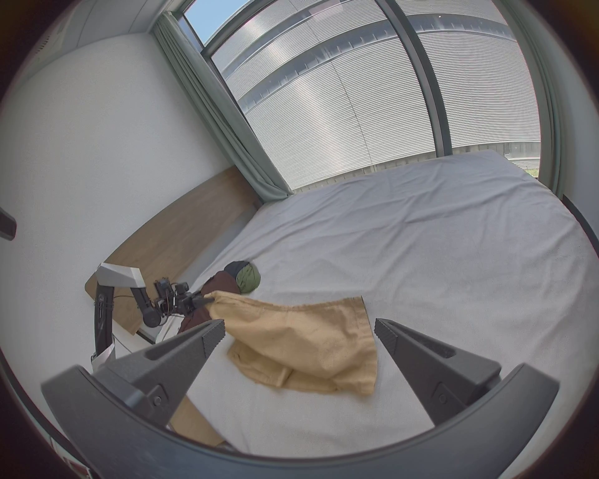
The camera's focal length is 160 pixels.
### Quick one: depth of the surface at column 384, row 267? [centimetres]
About 43.1 centimetres

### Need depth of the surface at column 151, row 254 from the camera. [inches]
About 29.8 inches

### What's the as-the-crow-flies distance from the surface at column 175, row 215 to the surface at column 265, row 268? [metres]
About 0.762 metres

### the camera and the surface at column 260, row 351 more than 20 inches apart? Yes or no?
No

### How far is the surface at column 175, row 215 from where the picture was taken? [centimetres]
About 91.9 centimetres

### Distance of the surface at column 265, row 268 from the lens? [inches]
About 28.1 inches

